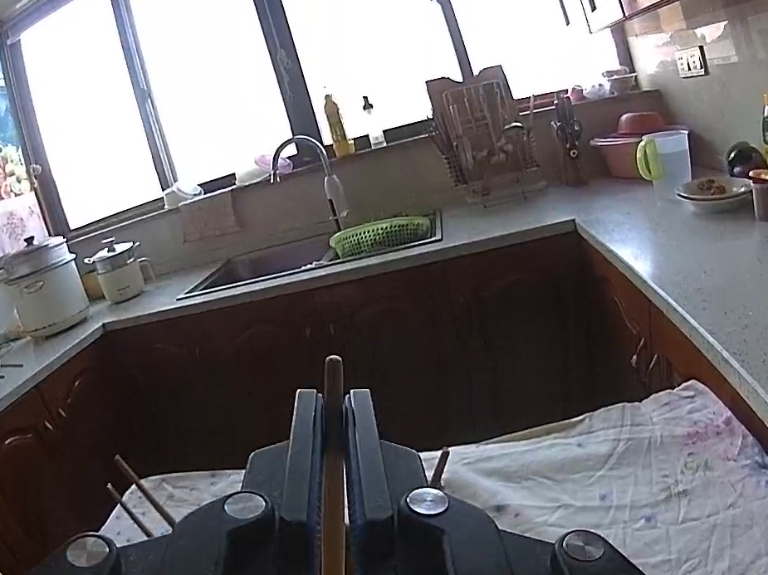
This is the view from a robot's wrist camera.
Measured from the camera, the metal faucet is 1673 millimetres away.
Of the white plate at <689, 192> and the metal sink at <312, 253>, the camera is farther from the metal sink.
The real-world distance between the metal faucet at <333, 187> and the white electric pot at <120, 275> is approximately 808 millimetres.
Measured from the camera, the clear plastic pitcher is 1015 millimetres away.
